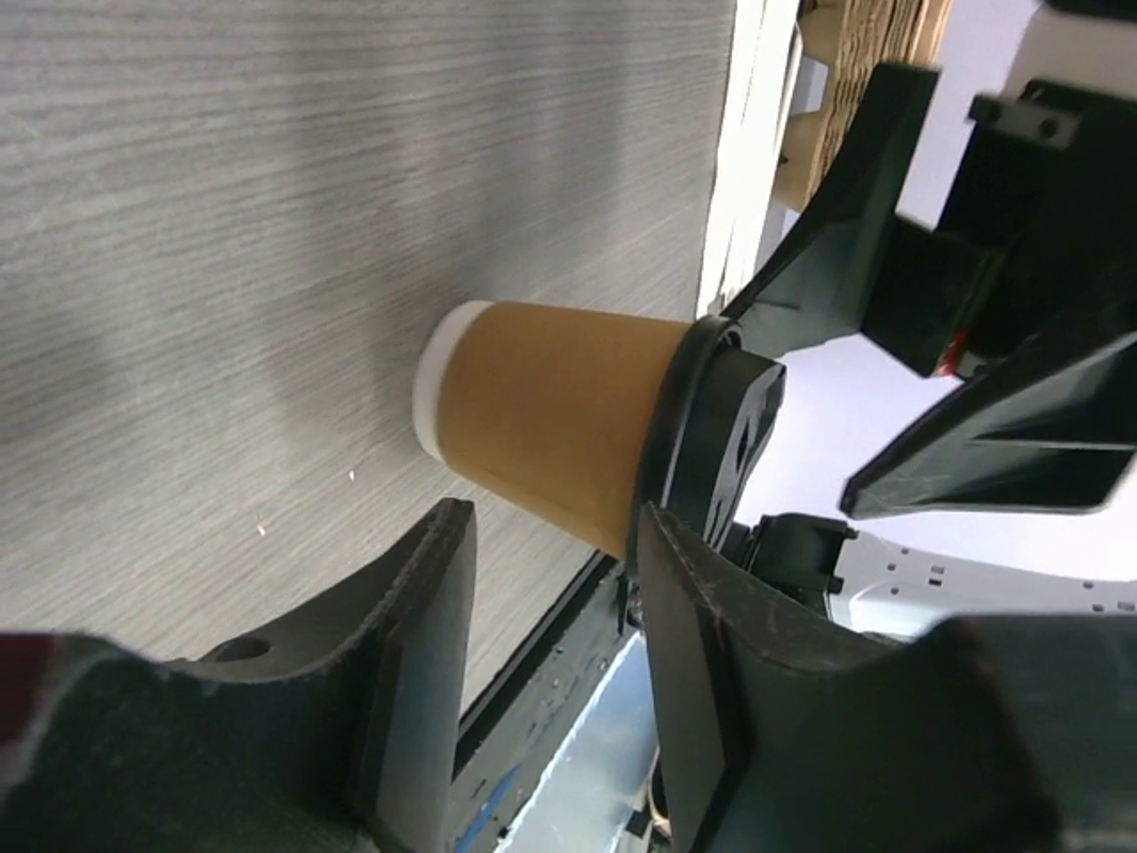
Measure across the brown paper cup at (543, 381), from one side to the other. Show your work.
Physical size ≈ 6.6 cm
Opposite edges: (510, 500), (564, 310)
Size in the image = √((564 − 510)² + (500 − 310)²) = 198 px
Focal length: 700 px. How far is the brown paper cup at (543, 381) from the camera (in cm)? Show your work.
Depth = focal length × physical size / size in the image = 700 × 6.6 / 198 = 23.3 cm
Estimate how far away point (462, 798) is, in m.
0.374
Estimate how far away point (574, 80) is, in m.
0.270
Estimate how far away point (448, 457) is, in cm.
24.4
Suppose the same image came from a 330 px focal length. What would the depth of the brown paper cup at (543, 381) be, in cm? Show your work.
Depth = focal length × physical size / size in the image = 330 × 6.6 / 198 = 11.0 cm
